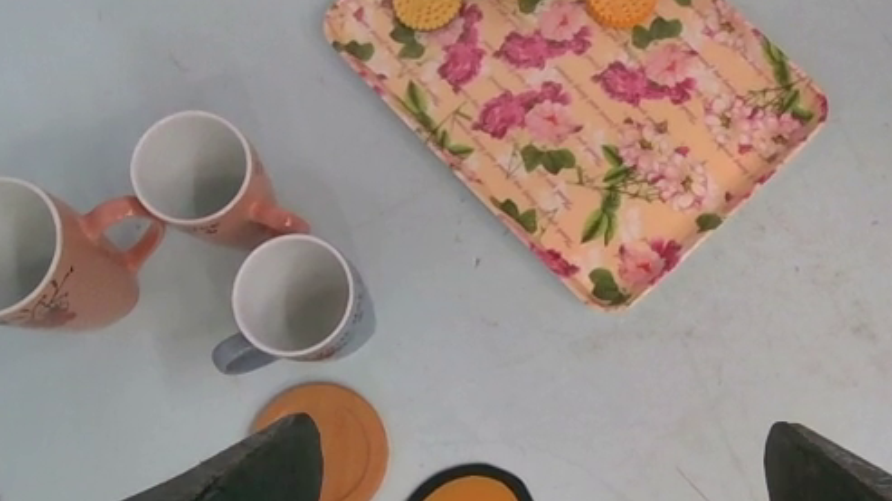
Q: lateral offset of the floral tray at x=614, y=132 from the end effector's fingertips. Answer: right 0.048 m
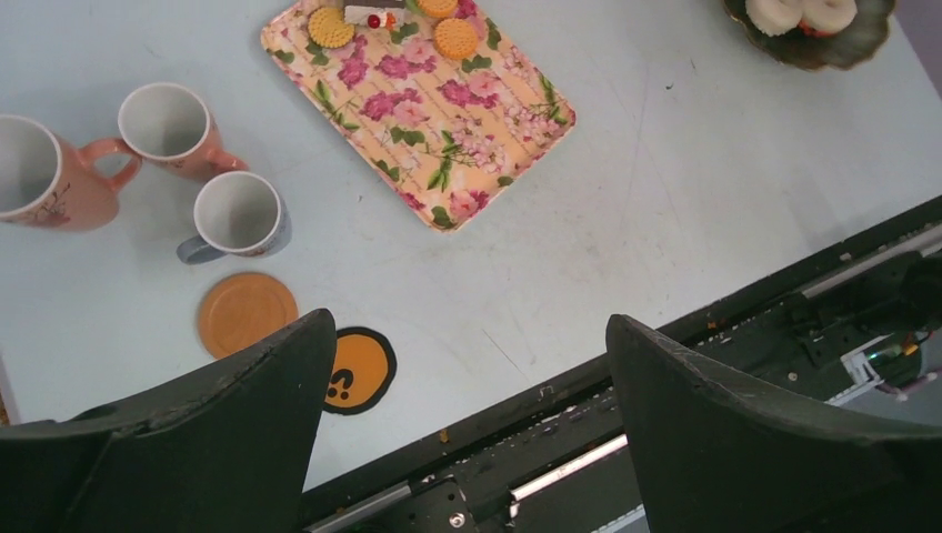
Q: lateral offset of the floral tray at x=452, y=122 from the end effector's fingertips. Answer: left 0.020 m
